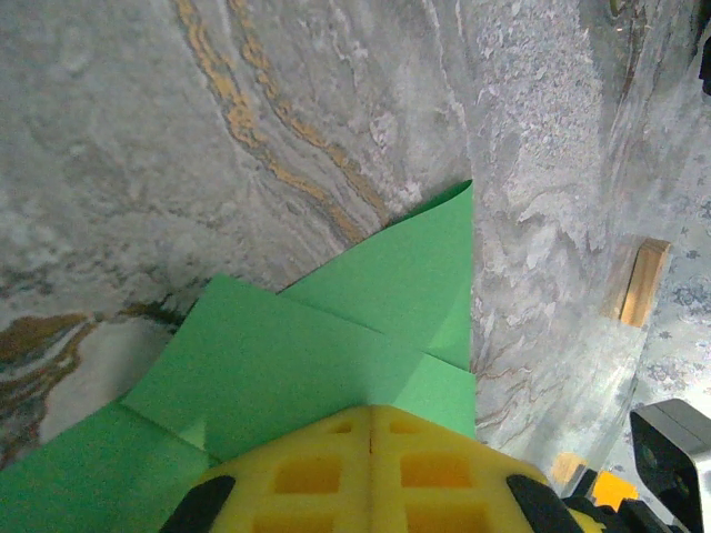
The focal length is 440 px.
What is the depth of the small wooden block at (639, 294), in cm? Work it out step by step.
Actual size ≈ 6.5 cm
Endpoints: (631, 324), (656, 240)
Size in pixels = sqrt((656 - 631)^2 + (324 - 240)^2) = 88 px
Depth = focal length * actual size / size in pixels = 440 * 6.5 / 88 = 32.5 cm
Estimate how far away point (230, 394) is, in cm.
6.3
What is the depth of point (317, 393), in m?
0.076
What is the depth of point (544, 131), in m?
0.125
